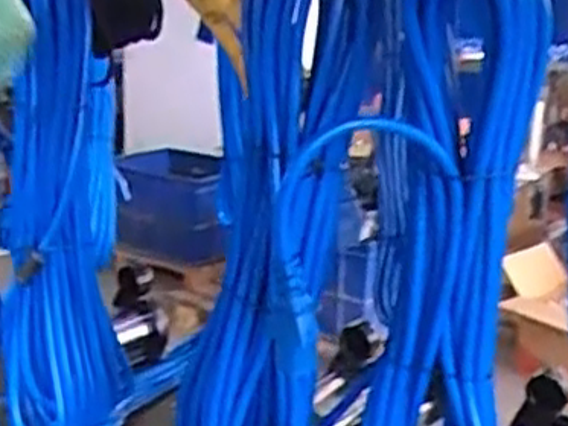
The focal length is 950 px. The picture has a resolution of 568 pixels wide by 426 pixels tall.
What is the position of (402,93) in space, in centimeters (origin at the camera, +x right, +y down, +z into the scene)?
(6.4, -6.4, 50.9)

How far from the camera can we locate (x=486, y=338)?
1.716 feet

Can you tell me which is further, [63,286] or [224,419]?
[63,286]

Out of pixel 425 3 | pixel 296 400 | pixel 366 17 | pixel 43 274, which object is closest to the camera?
pixel 425 3

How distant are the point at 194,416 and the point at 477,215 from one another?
230mm

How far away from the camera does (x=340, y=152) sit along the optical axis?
19.85 inches

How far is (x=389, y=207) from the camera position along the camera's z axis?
1.720ft

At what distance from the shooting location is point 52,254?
63.5 centimetres

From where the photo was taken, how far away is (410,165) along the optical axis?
491 millimetres

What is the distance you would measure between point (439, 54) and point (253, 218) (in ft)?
0.483

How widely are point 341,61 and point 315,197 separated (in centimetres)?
7.6

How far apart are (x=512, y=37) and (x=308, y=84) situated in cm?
12.5

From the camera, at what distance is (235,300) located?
0.559 m

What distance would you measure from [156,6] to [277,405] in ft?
0.916

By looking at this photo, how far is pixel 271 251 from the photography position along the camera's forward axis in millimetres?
558

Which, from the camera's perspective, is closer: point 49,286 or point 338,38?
point 338,38

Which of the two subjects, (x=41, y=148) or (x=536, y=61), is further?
(x=41, y=148)

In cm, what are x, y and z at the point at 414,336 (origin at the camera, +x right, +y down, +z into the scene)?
(7.4, 7.0, 53.3)

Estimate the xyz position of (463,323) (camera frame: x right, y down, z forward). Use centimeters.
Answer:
(9.9, 6.1, 52.3)

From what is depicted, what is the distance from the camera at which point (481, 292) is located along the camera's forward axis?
0.518 m

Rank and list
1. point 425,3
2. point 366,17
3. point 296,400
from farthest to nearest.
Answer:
point 296,400, point 366,17, point 425,3

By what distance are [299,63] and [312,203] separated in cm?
7.8

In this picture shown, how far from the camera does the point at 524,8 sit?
1.464 feet
